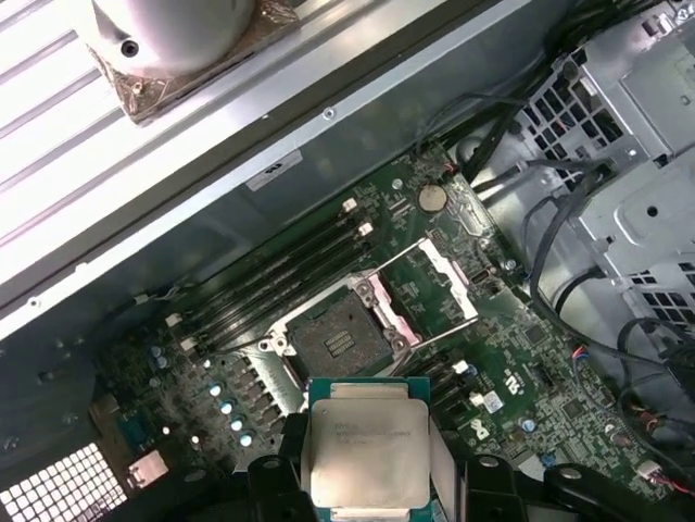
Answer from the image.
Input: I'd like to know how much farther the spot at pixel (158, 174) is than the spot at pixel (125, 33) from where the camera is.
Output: 4.8 cm
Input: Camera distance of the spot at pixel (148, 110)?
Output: 34.2 cm
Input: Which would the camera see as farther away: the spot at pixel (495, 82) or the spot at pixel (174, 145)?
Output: The spot at pixel (174, 145)
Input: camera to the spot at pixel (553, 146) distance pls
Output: 30.8 cm
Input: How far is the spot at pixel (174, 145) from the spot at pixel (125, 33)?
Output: 8.3 cm
